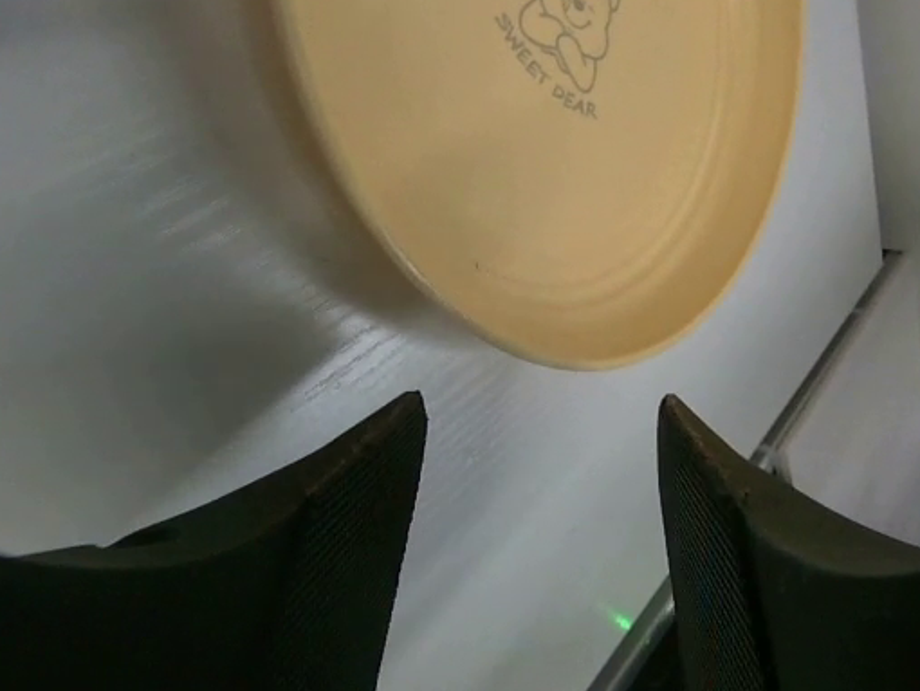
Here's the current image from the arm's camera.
so is the small outlined bear drawing more than 7.4 centimeters from the fingertips in a straight line or what?
Yes
Is the plain tan plate located at (547, 76) within reach for the gripper fingertips if they can only go 19 centimeters in a straight line?
Yes
